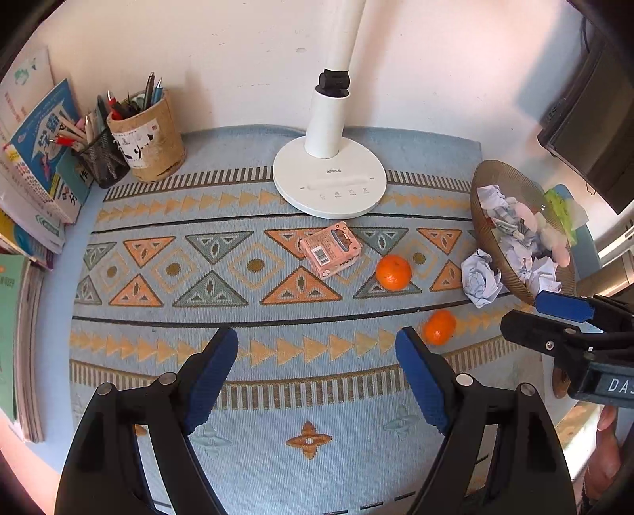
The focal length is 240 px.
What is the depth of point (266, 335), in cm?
23.3
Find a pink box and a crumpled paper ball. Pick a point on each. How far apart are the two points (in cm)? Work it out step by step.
Pink box: at (331, 250), depth ≈ 25.6 cm
Crumpled paper ball: at (480, 282), depth ≈ 24.8 cm
Offset across the image ≈ 18.8 cm
Depth offset = 25.6 - 24.8 = 0.8 cm
Straight-line distance = sqrt(offset across the image^2 + depth offset^2) = sqrt(18.8^2 + 0.8^2) = 18.8 cm
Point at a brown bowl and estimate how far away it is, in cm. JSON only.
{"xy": [487, 237], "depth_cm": 24.4}
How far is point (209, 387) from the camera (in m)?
0.08
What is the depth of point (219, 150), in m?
0.33
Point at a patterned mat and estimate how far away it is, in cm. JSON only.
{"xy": [166, 317], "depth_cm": 22.5}
